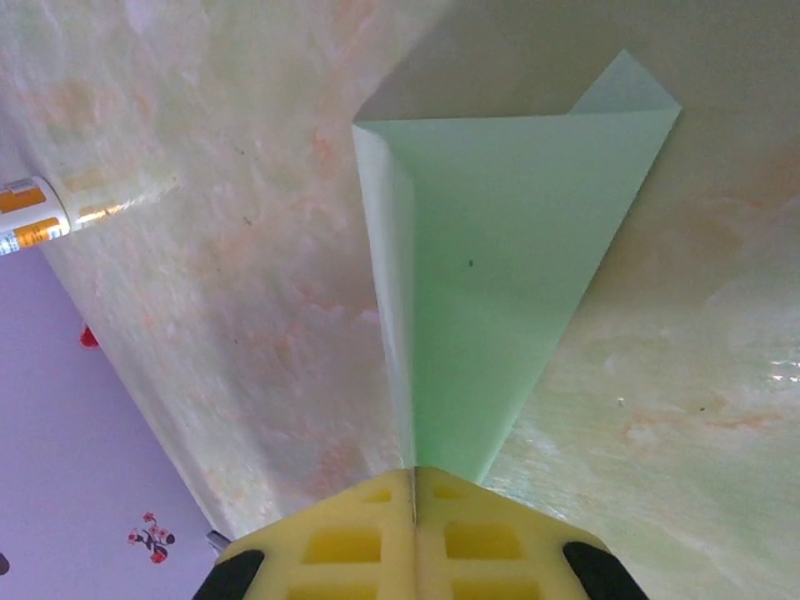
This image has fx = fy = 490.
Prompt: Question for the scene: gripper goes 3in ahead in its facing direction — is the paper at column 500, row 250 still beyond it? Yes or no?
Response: no

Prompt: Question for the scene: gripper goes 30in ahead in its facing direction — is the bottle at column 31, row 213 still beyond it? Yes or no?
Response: no

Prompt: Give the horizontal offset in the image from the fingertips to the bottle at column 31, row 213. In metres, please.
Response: Close to 0.296m left.

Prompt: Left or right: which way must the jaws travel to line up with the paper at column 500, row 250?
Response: right

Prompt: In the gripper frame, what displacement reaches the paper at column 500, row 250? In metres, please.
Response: Move the gripper 0.022m right, 0.034m up and 0.042m forward.

